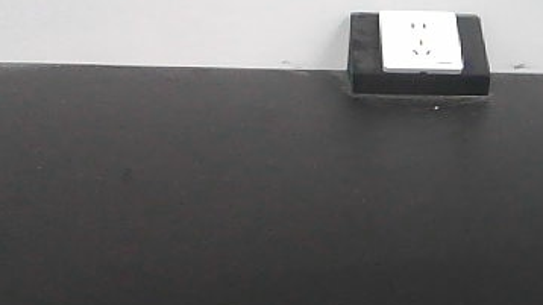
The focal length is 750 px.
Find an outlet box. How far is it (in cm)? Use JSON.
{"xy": [420, 38], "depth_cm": 80.5}
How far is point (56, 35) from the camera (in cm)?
85.0
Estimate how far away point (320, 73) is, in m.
0.853
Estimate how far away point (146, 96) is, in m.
0.762
